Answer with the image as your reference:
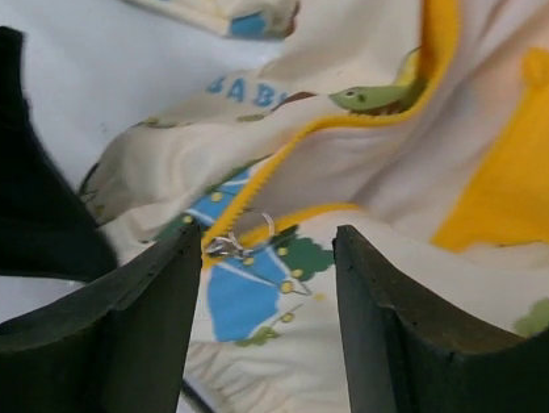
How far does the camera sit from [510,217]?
26.9 cm

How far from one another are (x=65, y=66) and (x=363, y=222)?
272 mm

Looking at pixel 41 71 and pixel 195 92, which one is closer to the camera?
pixel 195 92

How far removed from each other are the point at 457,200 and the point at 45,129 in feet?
0.970

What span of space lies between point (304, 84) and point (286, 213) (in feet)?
0.303

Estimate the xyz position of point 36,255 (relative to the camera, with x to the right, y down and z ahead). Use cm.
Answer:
(-10.7, 2.2, 23.4)

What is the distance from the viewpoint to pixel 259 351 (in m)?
0.247

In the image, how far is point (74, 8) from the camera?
38.8 cm

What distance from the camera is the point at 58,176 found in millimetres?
233

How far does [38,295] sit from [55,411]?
1.097ft

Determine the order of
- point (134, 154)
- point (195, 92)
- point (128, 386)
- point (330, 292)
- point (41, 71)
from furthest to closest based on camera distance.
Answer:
point (41, 71), point (195, 92), point (134, 154), point (330, 292), point (128, 386)

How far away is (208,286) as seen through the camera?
242 mm

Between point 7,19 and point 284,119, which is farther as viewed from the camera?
point 7,19

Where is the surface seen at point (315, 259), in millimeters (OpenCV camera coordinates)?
(18, 23, 231)

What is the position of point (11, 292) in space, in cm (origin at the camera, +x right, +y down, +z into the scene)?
(-18.6, 6.1, 37.2)

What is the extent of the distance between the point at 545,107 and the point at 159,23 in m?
0.257

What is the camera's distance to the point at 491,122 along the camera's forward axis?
0.912 feet

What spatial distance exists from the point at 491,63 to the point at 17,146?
0.246 metres

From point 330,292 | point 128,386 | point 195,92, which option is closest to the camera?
point 128,386

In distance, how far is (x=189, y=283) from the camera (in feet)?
0.442

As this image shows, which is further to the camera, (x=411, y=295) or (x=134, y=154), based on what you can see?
(x=134, y=154)

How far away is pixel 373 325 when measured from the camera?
0.278 ft

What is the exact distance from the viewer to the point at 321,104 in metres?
0.250
